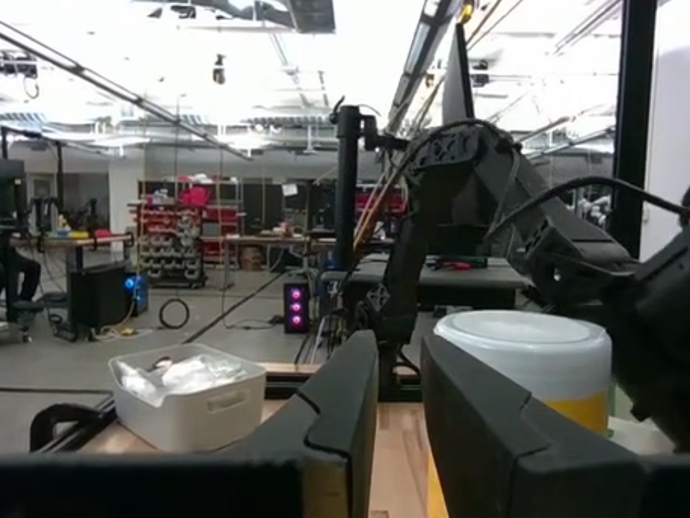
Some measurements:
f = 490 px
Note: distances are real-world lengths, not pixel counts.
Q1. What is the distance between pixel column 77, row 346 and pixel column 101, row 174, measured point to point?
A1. 2.02 m

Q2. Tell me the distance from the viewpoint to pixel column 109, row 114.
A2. 4.27 m

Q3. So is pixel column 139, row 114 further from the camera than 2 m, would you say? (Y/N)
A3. Y

